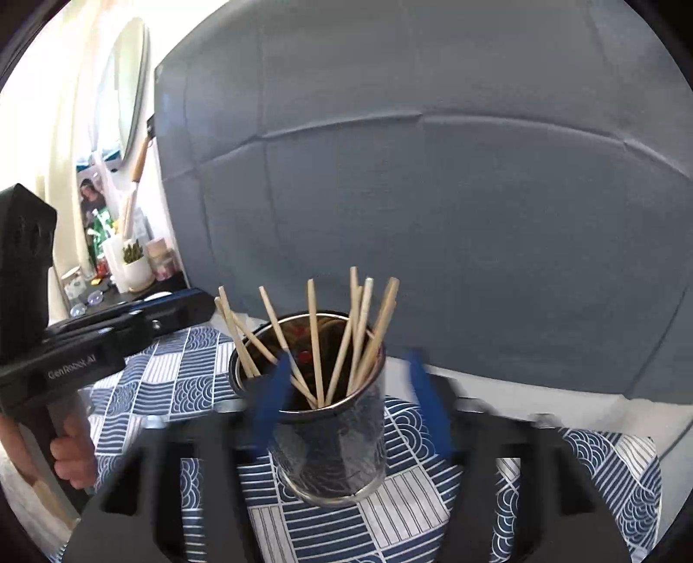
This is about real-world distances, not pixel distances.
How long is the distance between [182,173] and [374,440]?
1.795 ft

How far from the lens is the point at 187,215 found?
1.545 ft

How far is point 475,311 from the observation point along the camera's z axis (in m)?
0.274

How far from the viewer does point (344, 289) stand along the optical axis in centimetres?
35.1

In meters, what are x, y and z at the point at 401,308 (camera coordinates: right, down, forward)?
(0.068, 0.025, 0.323)

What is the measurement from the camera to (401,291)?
1.020 ft

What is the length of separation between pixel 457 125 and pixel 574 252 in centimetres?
16.6

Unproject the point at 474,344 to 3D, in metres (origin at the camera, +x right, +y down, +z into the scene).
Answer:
(0.156, 0.068, 0.294)

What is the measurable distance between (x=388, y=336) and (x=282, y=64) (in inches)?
15.25

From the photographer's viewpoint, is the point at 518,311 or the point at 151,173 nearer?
the point at 518,311

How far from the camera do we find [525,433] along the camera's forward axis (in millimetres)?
65

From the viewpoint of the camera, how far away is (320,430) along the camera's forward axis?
0.135 metres

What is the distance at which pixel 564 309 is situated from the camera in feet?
0.708

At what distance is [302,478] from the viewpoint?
0.590ft

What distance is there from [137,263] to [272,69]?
1.749ft

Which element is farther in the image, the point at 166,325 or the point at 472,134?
the point at 472,134

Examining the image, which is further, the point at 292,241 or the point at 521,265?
the point at 292,241
